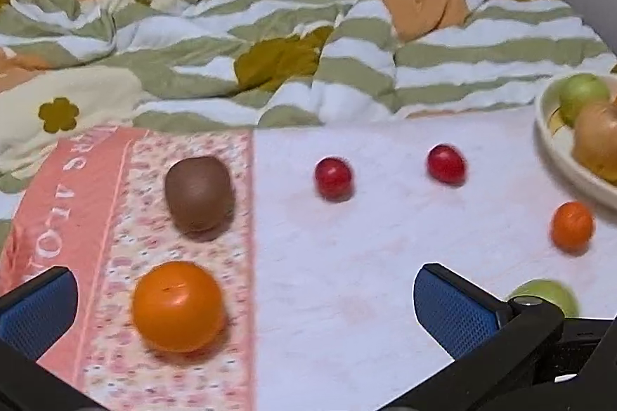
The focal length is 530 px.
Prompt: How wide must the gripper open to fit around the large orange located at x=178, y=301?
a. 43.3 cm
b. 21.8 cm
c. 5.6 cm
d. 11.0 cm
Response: c

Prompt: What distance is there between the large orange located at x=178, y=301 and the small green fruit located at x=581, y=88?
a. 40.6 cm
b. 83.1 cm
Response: a

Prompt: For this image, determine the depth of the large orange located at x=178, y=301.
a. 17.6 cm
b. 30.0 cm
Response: b

